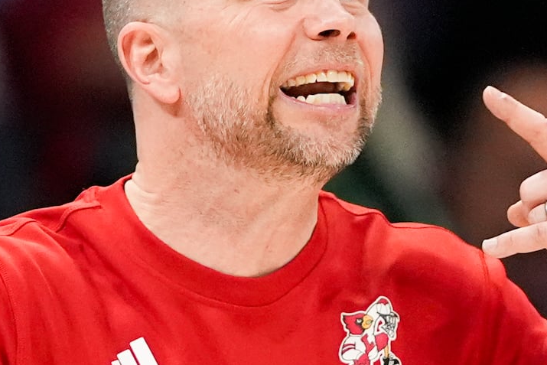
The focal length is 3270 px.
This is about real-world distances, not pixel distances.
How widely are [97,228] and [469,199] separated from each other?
549 cm

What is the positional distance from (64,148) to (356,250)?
497cm

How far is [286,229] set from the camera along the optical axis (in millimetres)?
5851

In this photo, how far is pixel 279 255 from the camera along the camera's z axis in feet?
19.2

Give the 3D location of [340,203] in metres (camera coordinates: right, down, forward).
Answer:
(0.13, 0.04, 6.24)

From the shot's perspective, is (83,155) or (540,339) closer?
(540,339)

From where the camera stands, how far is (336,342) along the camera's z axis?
5678 millimetres

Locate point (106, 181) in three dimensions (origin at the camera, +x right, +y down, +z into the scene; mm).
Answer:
(-496, -2, 9716)

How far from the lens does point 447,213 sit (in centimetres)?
1112

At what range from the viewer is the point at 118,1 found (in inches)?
243

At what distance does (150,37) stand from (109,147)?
4.08 meters

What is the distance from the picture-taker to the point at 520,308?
5935mm

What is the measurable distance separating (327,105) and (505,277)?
23.0 inches

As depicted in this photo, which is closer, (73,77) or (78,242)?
(78,242)

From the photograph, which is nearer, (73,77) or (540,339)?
(540,339)

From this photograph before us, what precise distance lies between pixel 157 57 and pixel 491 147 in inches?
210

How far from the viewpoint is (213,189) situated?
5.80 meters

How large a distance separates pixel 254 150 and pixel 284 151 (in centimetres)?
8

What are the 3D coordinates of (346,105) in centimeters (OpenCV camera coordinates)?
(13, -13, 571)

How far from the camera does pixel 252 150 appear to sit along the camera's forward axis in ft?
18.5

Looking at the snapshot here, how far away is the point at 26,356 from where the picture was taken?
17.4 ft
